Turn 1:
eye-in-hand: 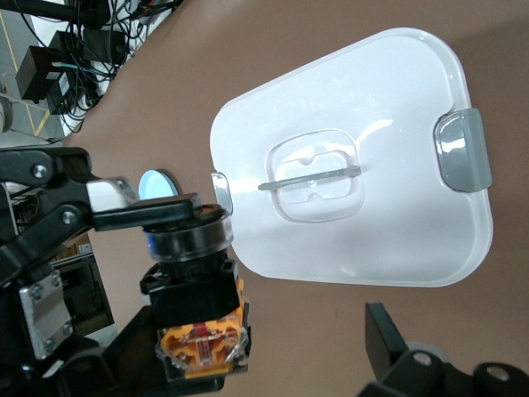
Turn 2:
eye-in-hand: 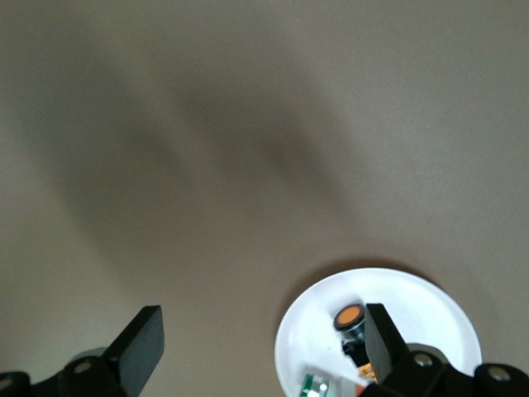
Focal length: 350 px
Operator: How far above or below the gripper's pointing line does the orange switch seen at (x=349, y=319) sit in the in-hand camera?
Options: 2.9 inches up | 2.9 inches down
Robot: 2.9 inches down
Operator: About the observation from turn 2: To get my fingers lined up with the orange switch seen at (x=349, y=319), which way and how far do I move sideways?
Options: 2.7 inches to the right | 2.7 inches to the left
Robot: 2.7 inches to the right
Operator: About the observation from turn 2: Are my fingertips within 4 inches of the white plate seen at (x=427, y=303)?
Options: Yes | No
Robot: No
